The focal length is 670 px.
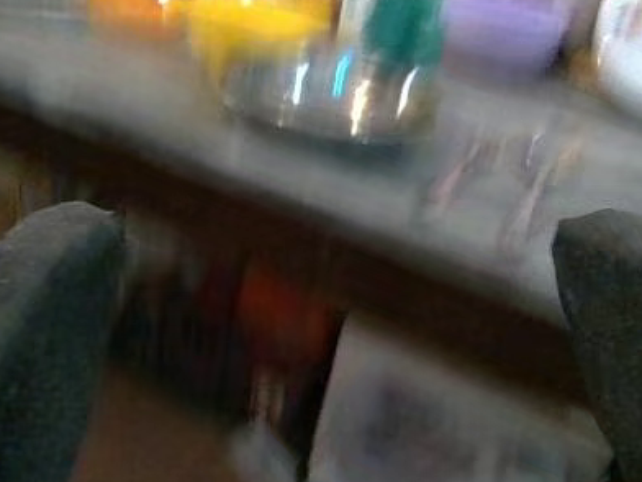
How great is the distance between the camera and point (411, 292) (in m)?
0.378

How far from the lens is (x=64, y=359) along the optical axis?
7.7 centimetres

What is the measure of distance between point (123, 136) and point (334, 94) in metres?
0.146

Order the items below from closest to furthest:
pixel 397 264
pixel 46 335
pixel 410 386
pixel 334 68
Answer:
1. pixel 46 335
2. pixel 397 264
3. pixel 334 68
4. pixel 410 386

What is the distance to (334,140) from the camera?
42.7cm

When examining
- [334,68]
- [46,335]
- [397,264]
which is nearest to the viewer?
[46,335]

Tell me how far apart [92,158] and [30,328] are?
0.411 meters

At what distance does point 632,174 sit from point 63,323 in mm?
544

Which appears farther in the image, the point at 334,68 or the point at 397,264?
the point at 334,68

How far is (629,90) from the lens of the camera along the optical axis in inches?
26.79

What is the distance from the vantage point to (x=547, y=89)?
0.737m

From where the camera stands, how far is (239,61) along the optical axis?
0.499 metres

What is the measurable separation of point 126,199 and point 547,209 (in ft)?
0.928

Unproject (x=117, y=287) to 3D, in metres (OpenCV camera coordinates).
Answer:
(-0.031, 0.007, 0.100)

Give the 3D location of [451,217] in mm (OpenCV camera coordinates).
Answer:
(78, -15, 403)

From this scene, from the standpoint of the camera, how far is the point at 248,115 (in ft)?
1.467

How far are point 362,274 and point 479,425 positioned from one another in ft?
1.876

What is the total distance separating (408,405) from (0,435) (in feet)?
2.829

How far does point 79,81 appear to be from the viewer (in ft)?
1.598

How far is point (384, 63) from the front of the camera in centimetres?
49.2

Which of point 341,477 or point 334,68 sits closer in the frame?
point 334,68

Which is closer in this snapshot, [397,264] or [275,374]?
[397,264]

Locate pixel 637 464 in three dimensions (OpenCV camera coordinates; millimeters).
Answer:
(39, 27, 84)
